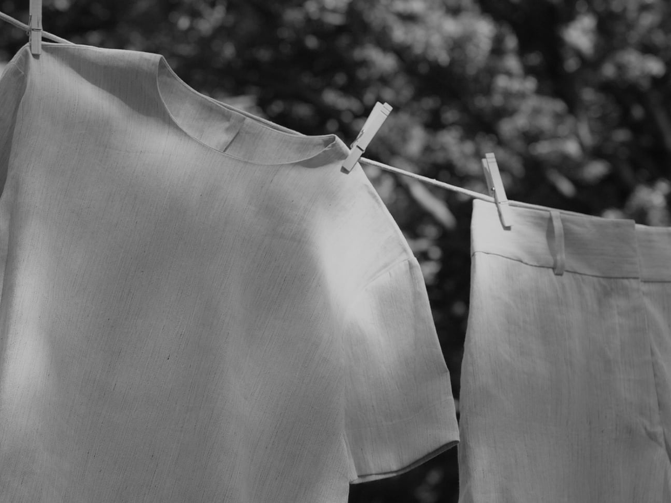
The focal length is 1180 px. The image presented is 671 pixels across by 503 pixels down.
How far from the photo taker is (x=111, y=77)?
2045mm

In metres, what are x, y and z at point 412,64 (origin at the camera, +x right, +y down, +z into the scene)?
(0.47, -1.16, 7.41)

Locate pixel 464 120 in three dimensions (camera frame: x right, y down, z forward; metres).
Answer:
(0.82, -0.85, 7.80)

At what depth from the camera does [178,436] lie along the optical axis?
1.84 metres

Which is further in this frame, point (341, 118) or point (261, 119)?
point (341, 118)

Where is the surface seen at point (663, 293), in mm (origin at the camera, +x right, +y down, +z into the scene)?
(680, 88, 2557)

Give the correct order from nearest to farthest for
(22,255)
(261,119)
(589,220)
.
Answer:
(22,255)
(261,119)
(589,220)

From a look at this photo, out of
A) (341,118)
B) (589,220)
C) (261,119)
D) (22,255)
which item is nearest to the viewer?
(22,255)

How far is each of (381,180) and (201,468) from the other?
5.84 meters

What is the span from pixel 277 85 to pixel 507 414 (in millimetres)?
5578

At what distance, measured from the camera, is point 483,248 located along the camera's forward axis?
237 centimetres

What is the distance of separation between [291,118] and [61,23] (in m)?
1.68

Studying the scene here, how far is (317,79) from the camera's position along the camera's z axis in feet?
25.4

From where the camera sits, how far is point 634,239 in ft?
8.36

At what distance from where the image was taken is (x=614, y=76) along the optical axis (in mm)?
8498

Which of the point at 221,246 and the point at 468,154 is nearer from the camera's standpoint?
the point at 221,246

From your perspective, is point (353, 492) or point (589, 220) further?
point (353, 492)

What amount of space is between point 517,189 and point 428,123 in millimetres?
743

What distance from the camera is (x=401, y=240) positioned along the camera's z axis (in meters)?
2.18

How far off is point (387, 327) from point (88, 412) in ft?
1.94

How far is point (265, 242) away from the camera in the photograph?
2.04 meters

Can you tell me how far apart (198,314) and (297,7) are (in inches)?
211

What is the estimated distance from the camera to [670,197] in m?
7.39
